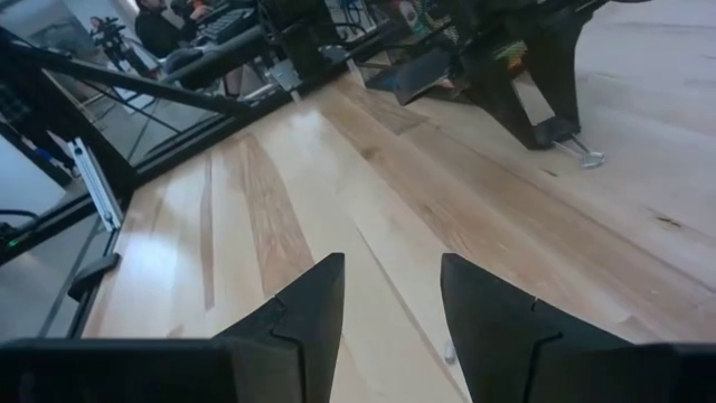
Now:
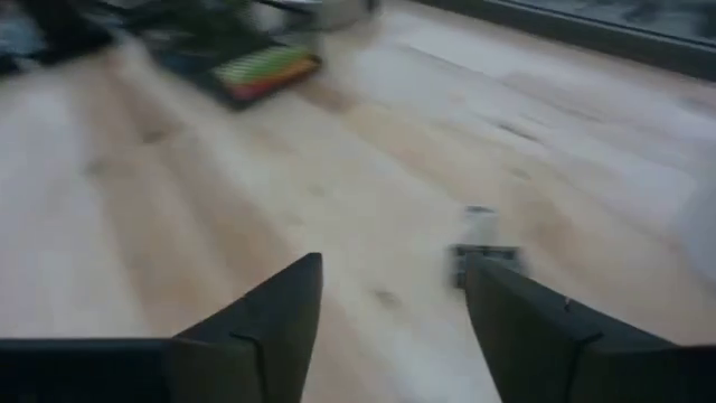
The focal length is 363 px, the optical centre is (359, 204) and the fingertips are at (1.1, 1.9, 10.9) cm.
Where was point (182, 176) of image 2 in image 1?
[437, 152]
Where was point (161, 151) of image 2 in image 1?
[413, 137]
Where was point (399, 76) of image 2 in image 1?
[625, 50]
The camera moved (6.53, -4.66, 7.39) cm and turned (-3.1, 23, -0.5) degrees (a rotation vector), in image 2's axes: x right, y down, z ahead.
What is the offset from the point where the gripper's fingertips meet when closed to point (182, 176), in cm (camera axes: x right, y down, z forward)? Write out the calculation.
Match in image 1: (437, 152)
Lens distortion: small
With the camera's turn undone = (437, 152) rotated by (3.1, -23, 0.5) degrees = (290, 132)
Parallax in x = 290 - 182 = 108 px
Pixels from centre = 290 - 359 = -69 px
Depth = (focal length × move right - pixels from centre × move ahead) / parallax = (363 × 6.53 - (-69) × 7.39) / 108 = (2370.39 - (-509.91)) / 108 = 2880.3 / 108 = 26.7 cm
Right of the camera = (x - centre x) × depth / focal length = (182 - 359) × 26.7 / 363 = -13.0 cm
Down from the camera = (y - centre y) × depth / focal length = (176 - 204) × 26.7 / 363 = -2.1 cm
From the fingertips = (right, down, depth) - fingertips = (-13.0, -2.1, 26.7) - (1.1, 1.9, 10.9) = (-14.1, -4.0, 15.8) cm
If I closed now, would that point be between the fingertips? no
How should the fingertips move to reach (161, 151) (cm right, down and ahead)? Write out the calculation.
Match in image 1: (413, 137)
Lens distortion: small
With the camera's turn undone = (413, 137) rotated by (3.1, -23, 0.5) degrees = (265, 114)
Parallax in x = 265 - 161 = 104 px
Pixels from centre = 265 - 359 = -94 px
Depth = (focal length × move right - pixels from centre × move ahead) / parallax = (363 × 6.53 - (-94) × 7.39) / 104 = (2370.39 - (-694.66)) / 104 = 3065.05 / 104 = 29.5 cm
Right of the camera ≈ -16.3 cm
Down from the camera ≈ -4.3 cm
From the fingertips = (right, down, depth) - fingertips = (-16.3, -4.3, 29.5) - (1.1, 1.9, 10.9) = (-17.4, -6.2, 18.6) cm
If I closed now, would that point be between the fingertips? no
